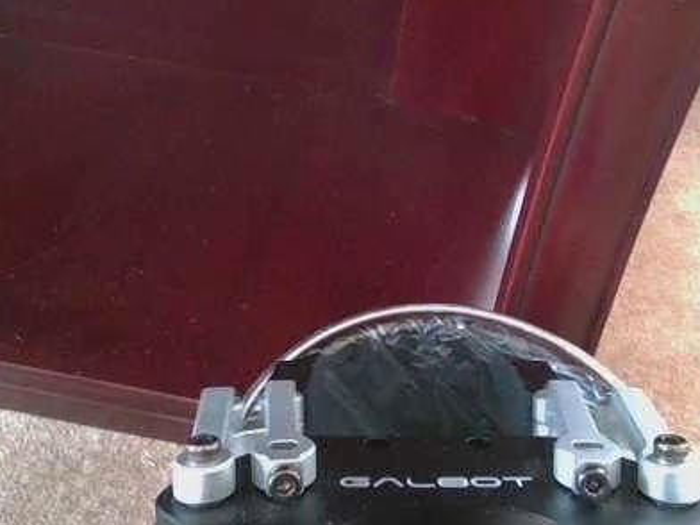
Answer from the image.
### What distance separates point (624, 66) from the camera, in cm? Roughly is fine. Digits only.
36

### how far away is point (568, 204) from the camera in this shot
I need it in cm. Roughly is fine. Digits only.
42

### Tell me the distance between the camera and point (484, 249). I need it in cm. Roughly is fine. Digits only.
68

### Can you tell how far point (65, 456) is from the camera, in cm? Roughly is fine. Digits only.
59

### From where this photo was taken, how far away is point (138, 497), in cm? Roughly is fine. Digits only.
57

